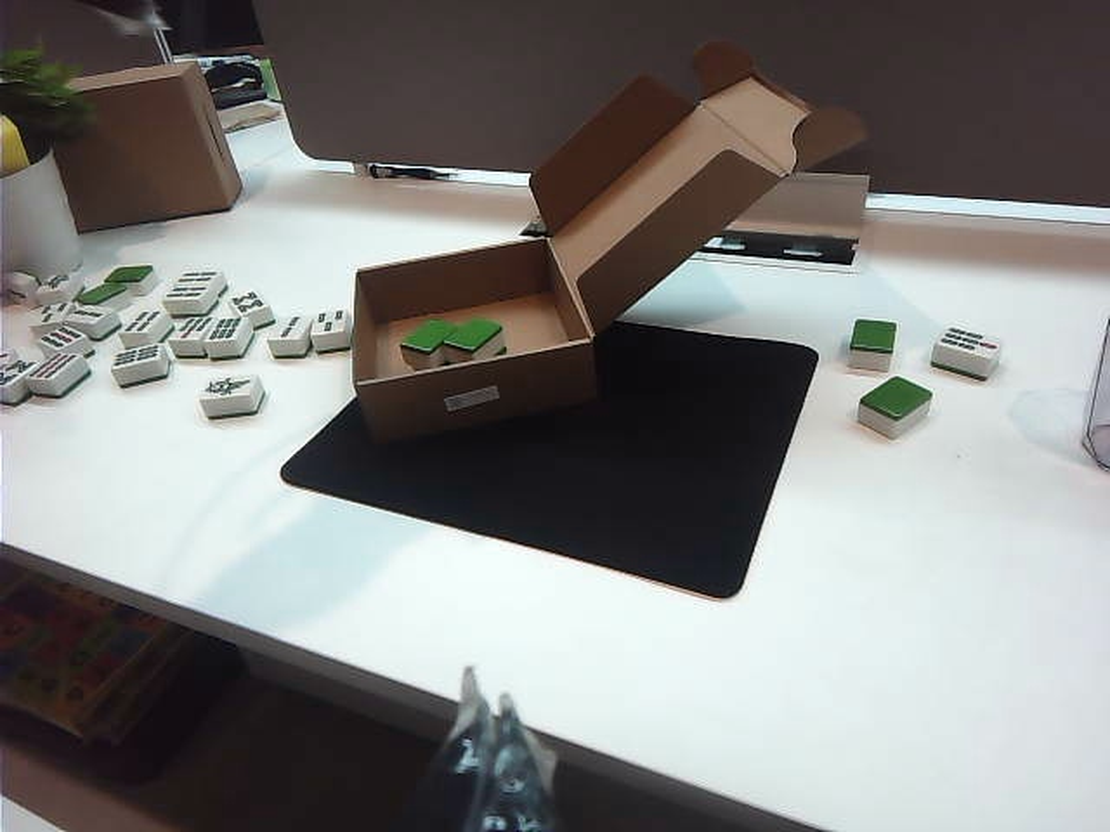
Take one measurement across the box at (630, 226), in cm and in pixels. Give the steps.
Actual size ≈ 41.8 cm
Endpoints: (362, 413), (807, 105)
Size in pixels = √((807 - 362)² + (413 - 105)²) = 541 px
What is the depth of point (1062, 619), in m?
0.45
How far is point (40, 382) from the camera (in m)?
0.73
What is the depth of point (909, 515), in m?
0.52
